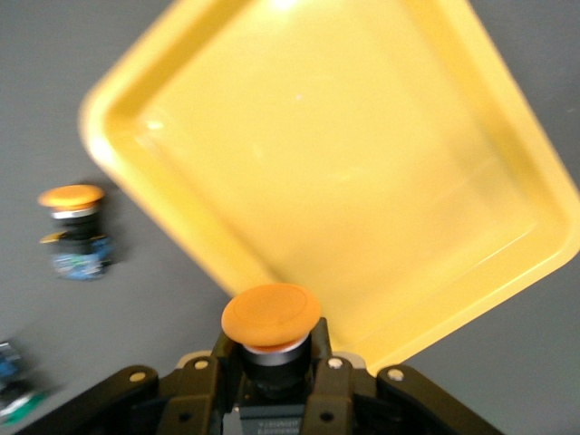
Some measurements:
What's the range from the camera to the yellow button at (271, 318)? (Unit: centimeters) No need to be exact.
13 centimeters
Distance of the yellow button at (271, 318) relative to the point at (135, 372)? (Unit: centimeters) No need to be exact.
5 centimeters
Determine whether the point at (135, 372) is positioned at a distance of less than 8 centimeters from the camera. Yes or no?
no
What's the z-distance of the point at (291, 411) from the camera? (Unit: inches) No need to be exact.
5 inches
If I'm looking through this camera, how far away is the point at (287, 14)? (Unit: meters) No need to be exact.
0.25 meters
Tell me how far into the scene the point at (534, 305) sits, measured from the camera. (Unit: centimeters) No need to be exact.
33 centimeters
